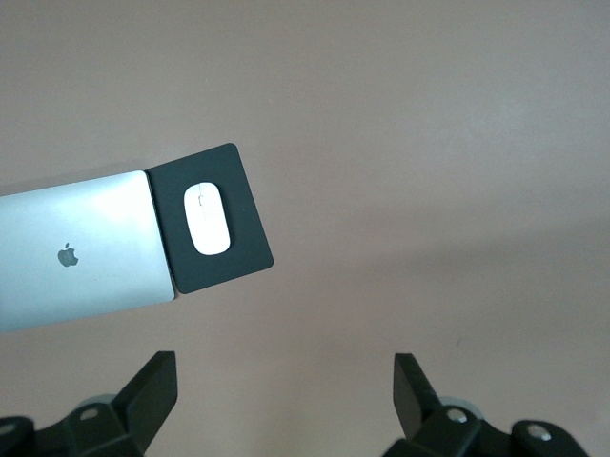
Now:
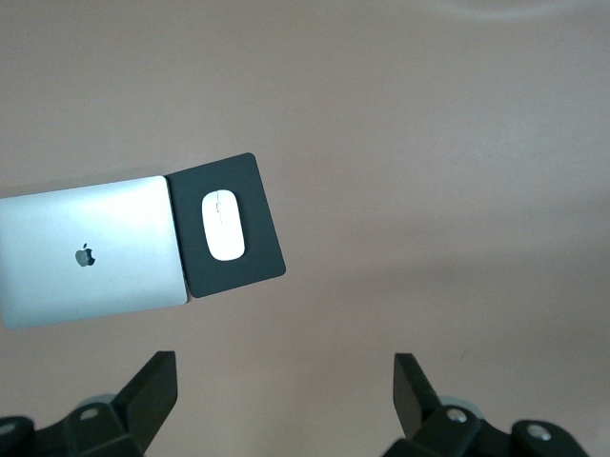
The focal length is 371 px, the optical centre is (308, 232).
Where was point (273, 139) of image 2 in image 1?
[254, 128]
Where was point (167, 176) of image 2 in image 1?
[147, 171]
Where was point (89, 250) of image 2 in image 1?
[71, 250]
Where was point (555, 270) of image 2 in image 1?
[551, 252]
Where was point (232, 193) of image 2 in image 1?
[214, 185]
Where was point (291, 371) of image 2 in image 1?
[284, 365]
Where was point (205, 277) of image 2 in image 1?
[191, 272]
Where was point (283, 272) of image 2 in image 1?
[271, 264]
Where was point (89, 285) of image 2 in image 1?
[73, 285]
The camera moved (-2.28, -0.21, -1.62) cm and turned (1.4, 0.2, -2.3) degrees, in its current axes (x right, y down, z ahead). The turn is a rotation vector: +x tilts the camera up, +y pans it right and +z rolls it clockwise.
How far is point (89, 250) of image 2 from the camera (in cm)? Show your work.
Same point in image 1: (71, 250)
Lens distortion: small
With the camera's turn undone = (71, 250) rotated by (-1.4, -0.2, 2.3) degrees = (68, 250)
Disparity in x = 68 - 89 = -21 px
Pixels from centre = 68 - 308 = -240 px
Depth = (focal length · move right - pixels from centre · move ahead) / disparity = (371 · (-2.28) - (-240) · (-1.62)) / (-21) = (-845.88 - 388.8) / (-21) = -1234.68 / (-21) = 58.8 cm
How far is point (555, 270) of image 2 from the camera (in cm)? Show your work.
Same point in image 1: (551, 252)
Lens distortion: small
With the camera's turn undone = (551, 252) rotated by (-1.4, -0.2, 2.3) degrees = (548, 271)
Disparity in x = 548 - 555 = -7 px, too small to triangulate
Estimated depth ≈ 63.2 cm
